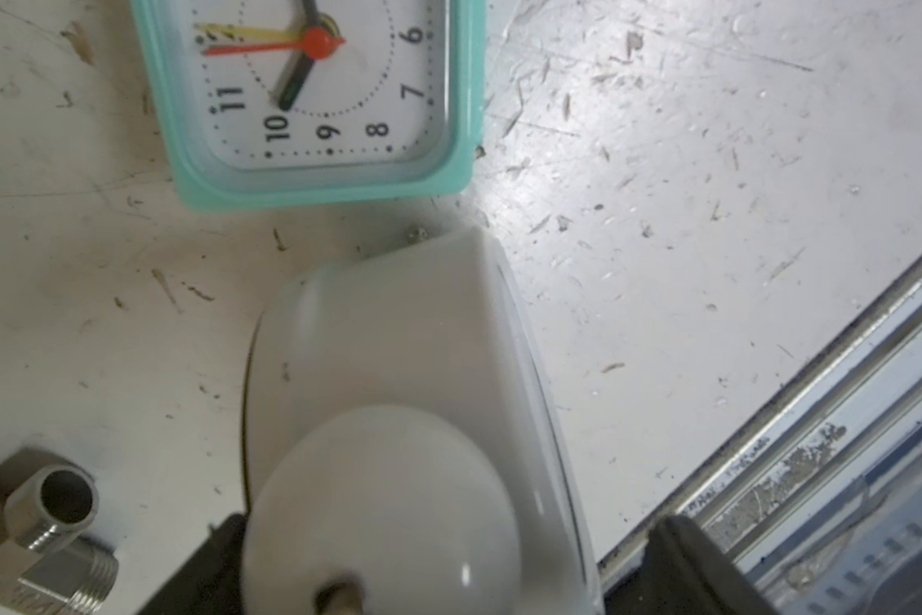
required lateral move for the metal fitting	left
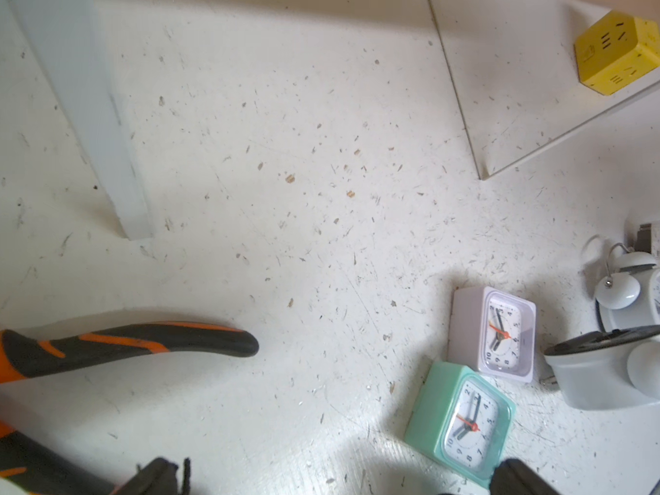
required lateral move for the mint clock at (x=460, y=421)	right
